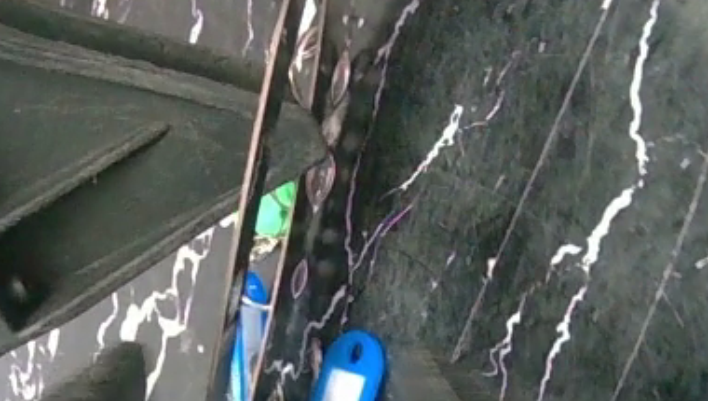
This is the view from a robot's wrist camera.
**Would you say the point at (412, 263) sits under 10 cm away from the camera? (Y/N)**
N.

**Which has the larger distance to the camera, the point at (589, 327) or the point at (192, 291)?**
The point at (192, 291).

**What distance is the point at (526, 319) from the camera at? Roughly is fine.**
Around 18 cm.

**What's the distance to the point at (252, 191) from the camera position? Roughly is fine.**
The camera is 17 cm from the point at (252, 191).

